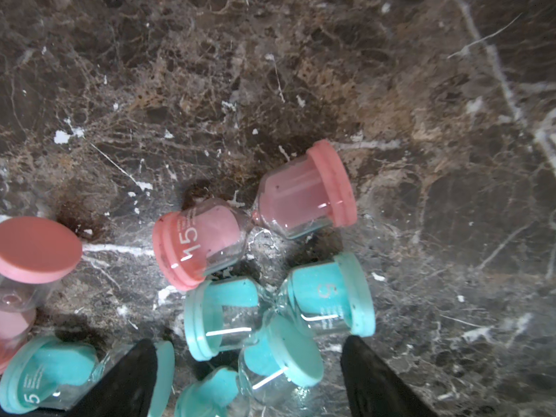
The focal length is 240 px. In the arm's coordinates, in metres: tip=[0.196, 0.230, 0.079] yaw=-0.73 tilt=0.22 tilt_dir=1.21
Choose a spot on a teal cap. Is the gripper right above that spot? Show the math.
Teal cap: at (51, 362)
Where the gripper would land: (259, 264)
Offset right in the picture ≈ -0.142 m
Offset up in the picture ≈ -0.064 m
Picture right, in the arm's axes = (cos(yaw), sin(yaw)) = (cos(-0.73), sin(-0.73)) = (0.745, -0.667)
Picture up, in the arm's axes = (-sin(yaw), cos(yaw)) = (0.667, 0.745)
Move = offset right × picture right + offset up × picture up = -0.142 × (0.745, -0.667) + (-0.064) × (0.667, 0.745) = (-0.148, 0.047) m
New position = tip + move = (0.196, 0.230) + (-0.148, 0.047) = (0.048, 0.277) m
Length of the move = √((-0.148)² + 0.047²) = 0.155 m
Lined up (within 0.02 m)? 0.155 ≥ 0.02, so no
